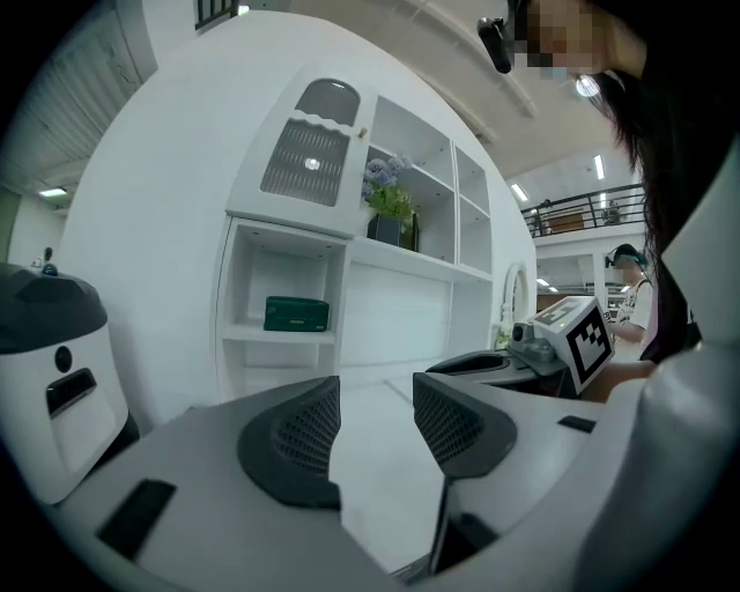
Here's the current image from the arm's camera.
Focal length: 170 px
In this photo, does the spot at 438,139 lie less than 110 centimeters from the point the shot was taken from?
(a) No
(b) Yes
b

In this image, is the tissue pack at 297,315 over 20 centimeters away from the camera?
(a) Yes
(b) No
a

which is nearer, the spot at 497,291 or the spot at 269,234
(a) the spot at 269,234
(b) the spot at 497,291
a

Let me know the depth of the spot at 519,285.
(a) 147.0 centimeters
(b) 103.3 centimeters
a

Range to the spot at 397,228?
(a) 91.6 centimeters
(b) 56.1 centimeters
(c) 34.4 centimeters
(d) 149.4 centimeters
b

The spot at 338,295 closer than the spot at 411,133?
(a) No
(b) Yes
b

